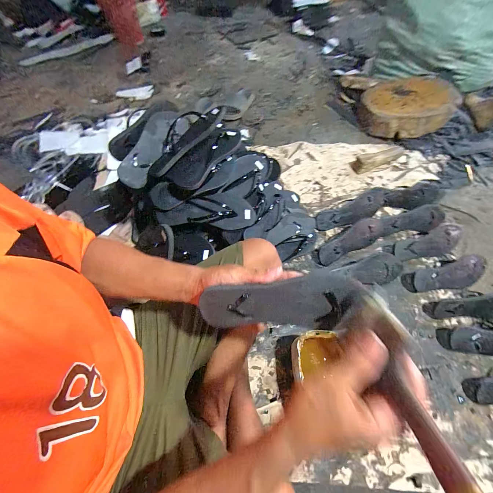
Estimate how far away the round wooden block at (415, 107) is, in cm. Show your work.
Edges: (357, 104), (460, 104)
Actual size: about 46.6 cm
Size in the image = 460 - 357 = 103 px
Focal length: about 230 px
Depth = focal length * actual size / size in the image = 230 * 46.6 / 103 = 104.1 cm
